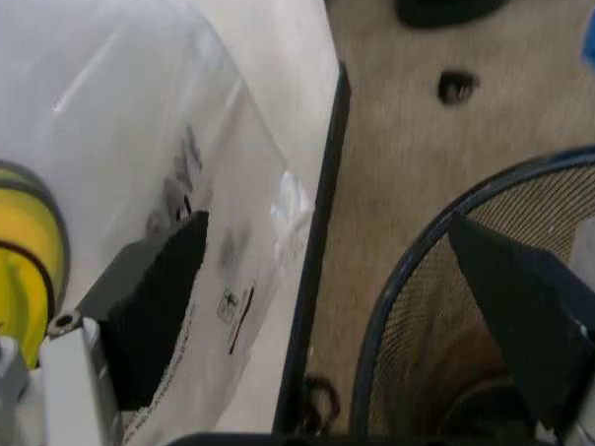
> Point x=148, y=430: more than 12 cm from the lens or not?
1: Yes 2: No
1
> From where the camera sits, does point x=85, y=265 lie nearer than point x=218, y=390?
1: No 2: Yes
2
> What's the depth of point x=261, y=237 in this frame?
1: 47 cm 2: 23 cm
2
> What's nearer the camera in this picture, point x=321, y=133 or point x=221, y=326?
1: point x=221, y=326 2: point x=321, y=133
1
